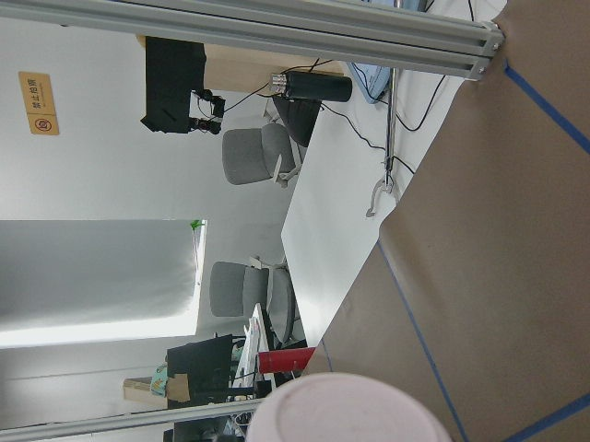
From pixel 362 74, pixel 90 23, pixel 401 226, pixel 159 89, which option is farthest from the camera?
pixel 159 89

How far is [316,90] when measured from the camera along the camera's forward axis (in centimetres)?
116.8

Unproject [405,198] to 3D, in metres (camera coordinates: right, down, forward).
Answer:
(0.192, -0.037, 0.749)

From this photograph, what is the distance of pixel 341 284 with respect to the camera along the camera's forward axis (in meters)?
1.251

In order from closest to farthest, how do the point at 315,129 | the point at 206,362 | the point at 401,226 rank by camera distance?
the point at 401,226, the point at 315,129, the point at 206,362

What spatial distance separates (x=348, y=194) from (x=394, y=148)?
0.256 metres

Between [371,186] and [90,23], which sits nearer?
[90,23]

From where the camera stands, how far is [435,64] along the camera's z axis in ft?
1.757

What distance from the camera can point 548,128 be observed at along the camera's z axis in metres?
0.476

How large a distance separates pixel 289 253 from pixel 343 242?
0.505 m

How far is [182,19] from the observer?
43.0cm

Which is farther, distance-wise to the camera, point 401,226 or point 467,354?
point 401,226

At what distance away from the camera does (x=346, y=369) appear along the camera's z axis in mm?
979

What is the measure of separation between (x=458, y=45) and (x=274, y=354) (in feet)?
3.412

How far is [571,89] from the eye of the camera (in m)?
0.449

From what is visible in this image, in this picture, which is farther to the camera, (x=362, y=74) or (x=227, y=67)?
(x=227, y=67)

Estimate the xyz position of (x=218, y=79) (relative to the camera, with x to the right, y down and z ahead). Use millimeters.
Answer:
(-215, -387, 1176)

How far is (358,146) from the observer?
1.149 meters

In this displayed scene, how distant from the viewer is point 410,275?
2.403ft

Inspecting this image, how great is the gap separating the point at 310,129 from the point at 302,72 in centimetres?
41.0

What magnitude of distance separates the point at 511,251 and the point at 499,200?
6.8 centimetres

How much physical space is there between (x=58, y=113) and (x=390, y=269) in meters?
2.453

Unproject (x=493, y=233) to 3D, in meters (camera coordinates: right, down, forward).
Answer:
(0.257, 0.018, 0.554)
